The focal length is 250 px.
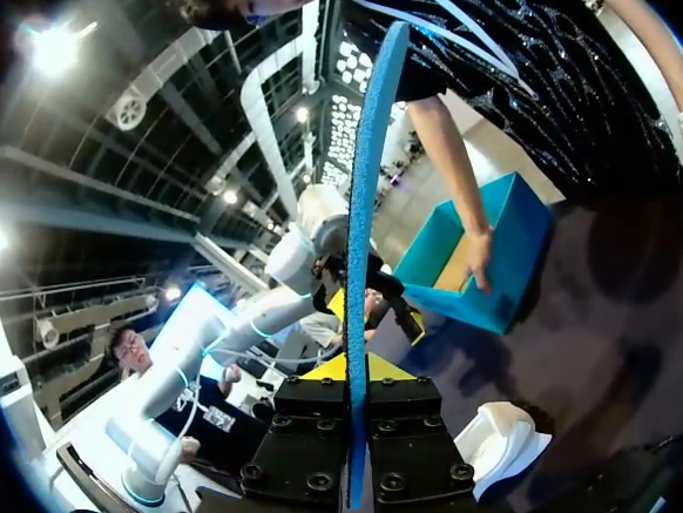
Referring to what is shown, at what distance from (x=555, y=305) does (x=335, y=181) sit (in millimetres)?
7556

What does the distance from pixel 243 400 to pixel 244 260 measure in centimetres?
518.7

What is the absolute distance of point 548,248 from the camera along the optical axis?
0.370 meters

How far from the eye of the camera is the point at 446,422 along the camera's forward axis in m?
0.350

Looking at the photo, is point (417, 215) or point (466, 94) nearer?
point (466, 94)

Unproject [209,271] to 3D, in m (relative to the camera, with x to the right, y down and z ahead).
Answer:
(-3.975, 0.432, 6.671)

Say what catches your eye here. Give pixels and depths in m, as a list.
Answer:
- insole (366, 198): 0.070 m

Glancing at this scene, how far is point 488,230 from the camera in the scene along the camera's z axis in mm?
359

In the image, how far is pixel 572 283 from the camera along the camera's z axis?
276 mm

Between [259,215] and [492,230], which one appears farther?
[259,215]

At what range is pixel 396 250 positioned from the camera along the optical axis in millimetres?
4055

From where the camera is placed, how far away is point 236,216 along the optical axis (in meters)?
7.239

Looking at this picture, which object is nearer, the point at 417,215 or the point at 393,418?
the point at 393,418

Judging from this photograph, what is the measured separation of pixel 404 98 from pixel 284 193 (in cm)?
762.0

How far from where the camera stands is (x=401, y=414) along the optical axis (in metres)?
0.070

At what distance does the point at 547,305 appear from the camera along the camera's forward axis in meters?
0.309

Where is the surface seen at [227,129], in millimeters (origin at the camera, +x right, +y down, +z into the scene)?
(-2658, -2889, 4690)

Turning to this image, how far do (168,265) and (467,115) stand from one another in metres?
8.421
